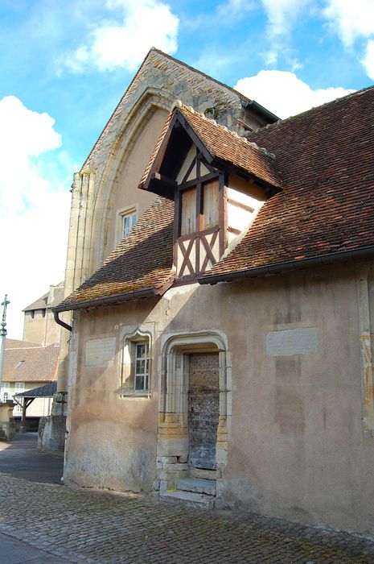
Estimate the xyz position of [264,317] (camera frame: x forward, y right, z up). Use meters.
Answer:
(7.49, 1.08, -0.50)

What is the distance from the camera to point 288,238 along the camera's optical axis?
7.53 m

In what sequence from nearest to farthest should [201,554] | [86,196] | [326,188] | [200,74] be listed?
[201,554] < [326,188] < [200,74] < [86,196]

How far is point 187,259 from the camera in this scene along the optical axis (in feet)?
29.3

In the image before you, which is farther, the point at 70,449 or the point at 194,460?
the point at 70,449

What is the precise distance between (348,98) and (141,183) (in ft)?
15.4

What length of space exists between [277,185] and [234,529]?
534cm

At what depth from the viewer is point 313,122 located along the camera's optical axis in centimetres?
1085

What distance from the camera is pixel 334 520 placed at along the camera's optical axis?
623cm

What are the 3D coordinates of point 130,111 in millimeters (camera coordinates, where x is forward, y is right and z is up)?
(16312, -1717, 5188)

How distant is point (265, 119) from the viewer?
42.3ft

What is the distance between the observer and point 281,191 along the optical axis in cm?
910

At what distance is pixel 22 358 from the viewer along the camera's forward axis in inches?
1898

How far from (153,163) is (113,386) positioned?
3.99 m

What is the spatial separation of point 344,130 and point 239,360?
474 cm

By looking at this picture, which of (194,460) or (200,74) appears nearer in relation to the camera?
(194,460)

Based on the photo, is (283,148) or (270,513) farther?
(283,148)

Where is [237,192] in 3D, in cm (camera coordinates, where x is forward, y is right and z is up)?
(873, 83, 146)

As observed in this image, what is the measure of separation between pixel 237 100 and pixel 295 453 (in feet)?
28.1

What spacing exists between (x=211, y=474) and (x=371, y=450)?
2.98 m

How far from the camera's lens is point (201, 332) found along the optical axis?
8.30 meters

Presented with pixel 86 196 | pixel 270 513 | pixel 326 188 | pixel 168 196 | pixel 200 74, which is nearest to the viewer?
pixel 270 513

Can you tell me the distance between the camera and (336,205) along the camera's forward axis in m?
7.55
